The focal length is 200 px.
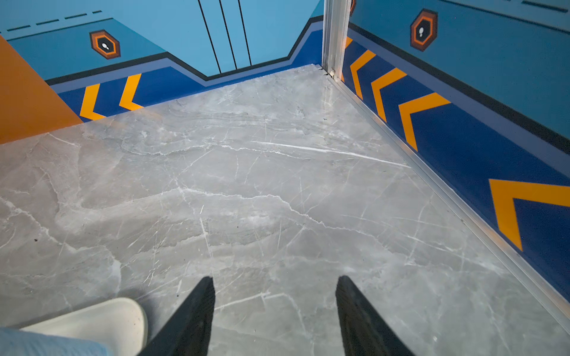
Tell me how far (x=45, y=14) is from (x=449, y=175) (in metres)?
0.679

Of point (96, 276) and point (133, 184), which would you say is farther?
point (133, 184)

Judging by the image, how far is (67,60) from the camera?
371mm

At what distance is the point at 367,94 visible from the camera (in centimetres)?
42.4

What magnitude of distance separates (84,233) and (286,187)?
0.868 feet

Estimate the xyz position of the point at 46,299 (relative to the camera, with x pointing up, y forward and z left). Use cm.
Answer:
(-12.6, 21.0, 24.3)

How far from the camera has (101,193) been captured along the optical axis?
29.5cm

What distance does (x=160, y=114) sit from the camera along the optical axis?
1.348 feet

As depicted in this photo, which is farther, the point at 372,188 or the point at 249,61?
the point at 249,61

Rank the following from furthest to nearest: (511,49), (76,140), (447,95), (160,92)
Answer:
(160,92)
(76,140)
(447,95)
(511,49)

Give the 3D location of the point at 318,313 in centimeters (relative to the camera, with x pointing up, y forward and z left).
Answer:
(-11.8, 17.8, -3.6)

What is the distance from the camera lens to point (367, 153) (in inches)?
11.29

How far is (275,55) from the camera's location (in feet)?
1.546

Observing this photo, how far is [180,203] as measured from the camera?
10.53 inches

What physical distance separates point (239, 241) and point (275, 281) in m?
0.058

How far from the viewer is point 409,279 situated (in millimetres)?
187
